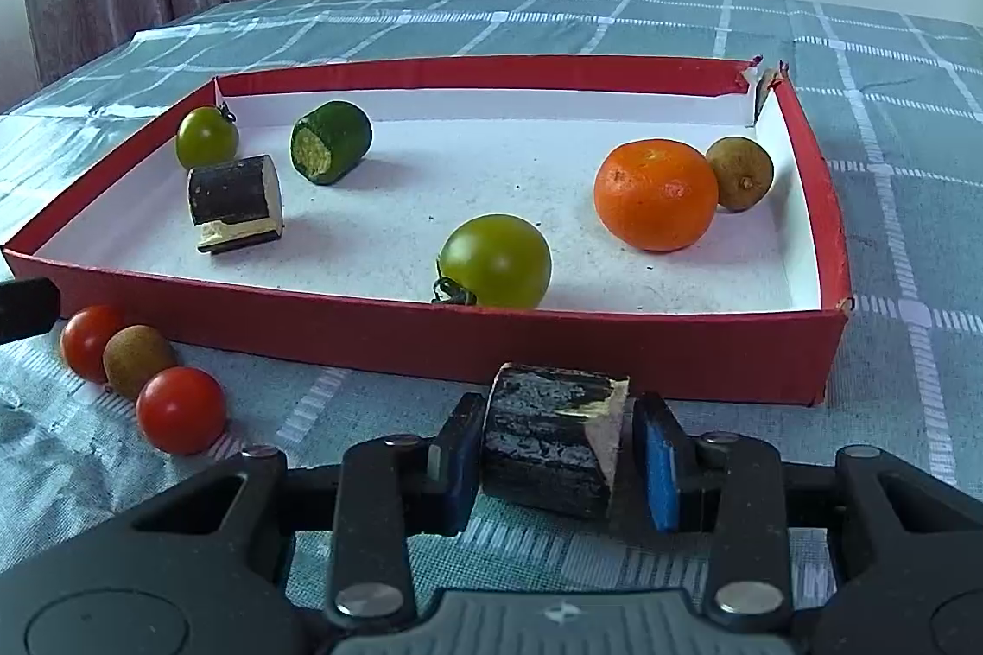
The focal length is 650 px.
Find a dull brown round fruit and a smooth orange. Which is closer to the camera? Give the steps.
Dull brown round fruit: pixel (742, 164), depth ~ 24.0 cm
Smooth orange: pixel (656, 188), depth ~ 21.8 cm
Comparison: 21.8 < 24.0
Answer: smooth orange
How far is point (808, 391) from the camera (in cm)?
16.7
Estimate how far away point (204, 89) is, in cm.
33.2
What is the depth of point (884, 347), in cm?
18.8
